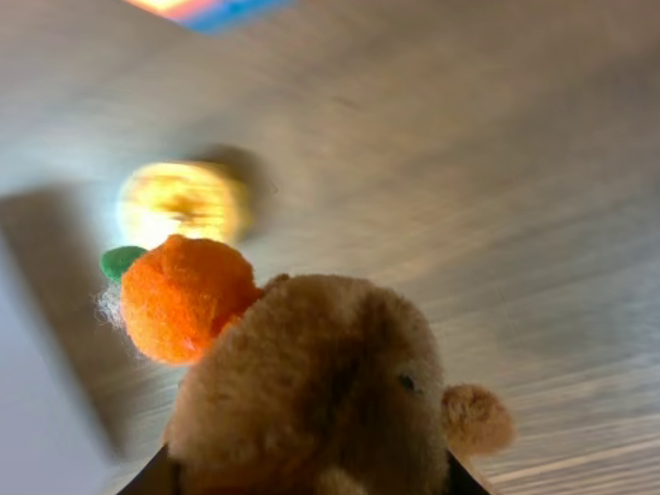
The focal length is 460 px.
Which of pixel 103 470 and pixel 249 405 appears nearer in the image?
pixel 249 405

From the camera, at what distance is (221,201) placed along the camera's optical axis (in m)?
0.216

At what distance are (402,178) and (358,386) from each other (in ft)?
0.471

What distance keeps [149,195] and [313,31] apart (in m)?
0.105

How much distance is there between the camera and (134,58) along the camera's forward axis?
204 millimetres

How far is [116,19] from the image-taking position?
20.0cm

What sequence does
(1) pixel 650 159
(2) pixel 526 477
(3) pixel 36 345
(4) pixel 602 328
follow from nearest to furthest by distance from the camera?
(1) pixel 650 159
(4) pixel 602 328
(2) pixel 526 477
(3) pixel 36 345

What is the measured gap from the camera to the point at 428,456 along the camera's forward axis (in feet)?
0.219

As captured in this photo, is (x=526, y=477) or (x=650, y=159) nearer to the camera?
(x=650, y=159)

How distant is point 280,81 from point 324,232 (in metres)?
0.070

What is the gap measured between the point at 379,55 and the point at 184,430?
0.551 feet

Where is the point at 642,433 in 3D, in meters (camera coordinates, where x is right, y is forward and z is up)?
(0.146, 0.219, -0.087)

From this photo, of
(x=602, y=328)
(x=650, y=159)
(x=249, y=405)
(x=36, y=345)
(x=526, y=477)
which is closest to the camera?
(x=249, y=405)

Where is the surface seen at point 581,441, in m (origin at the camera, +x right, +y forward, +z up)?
(0.121, 0.224, -0.094)

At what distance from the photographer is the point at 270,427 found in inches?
2.50

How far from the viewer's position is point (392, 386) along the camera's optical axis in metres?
0.070

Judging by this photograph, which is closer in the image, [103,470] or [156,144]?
[156,144]

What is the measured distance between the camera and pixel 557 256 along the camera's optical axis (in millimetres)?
201

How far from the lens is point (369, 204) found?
20.7 centimetres

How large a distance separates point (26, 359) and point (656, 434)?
1.101 ft

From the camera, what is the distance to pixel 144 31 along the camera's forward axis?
20.0 cm

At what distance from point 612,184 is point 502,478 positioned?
0.504 ft

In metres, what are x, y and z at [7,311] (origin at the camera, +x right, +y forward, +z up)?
(-0.186, 0.255, -0.037)
